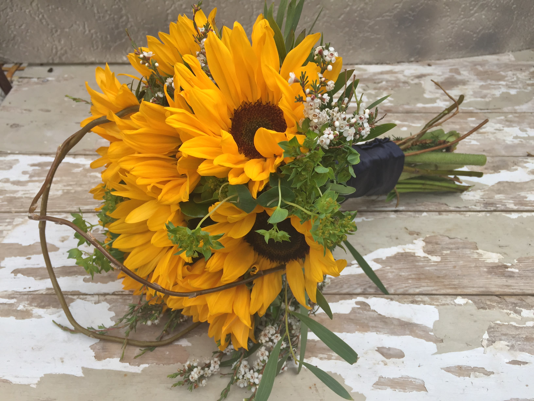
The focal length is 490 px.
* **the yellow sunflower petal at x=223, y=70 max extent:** 0.065 metres
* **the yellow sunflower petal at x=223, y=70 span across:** 0.019 metres
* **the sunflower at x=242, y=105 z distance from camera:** 0.422 metres
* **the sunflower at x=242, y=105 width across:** 0.127 metres
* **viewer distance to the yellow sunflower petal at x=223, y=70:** 0.404 metres
